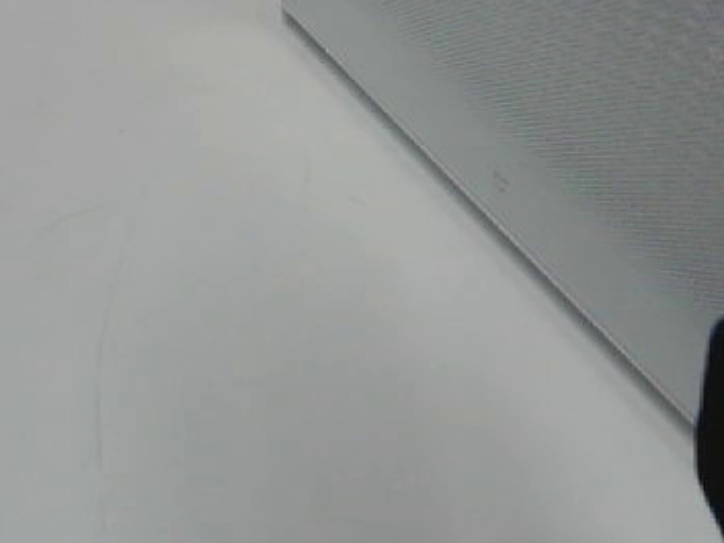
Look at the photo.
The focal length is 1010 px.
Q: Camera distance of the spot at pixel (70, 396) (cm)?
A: 41
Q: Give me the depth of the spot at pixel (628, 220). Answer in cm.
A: 38
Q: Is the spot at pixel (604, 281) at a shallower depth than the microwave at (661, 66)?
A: no
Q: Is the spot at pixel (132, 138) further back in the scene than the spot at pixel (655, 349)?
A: yes
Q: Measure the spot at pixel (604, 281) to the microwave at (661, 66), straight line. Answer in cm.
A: 11
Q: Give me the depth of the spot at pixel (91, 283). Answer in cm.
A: 44
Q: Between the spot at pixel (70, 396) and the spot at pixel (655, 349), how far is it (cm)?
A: 23
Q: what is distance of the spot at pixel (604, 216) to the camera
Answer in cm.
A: 39
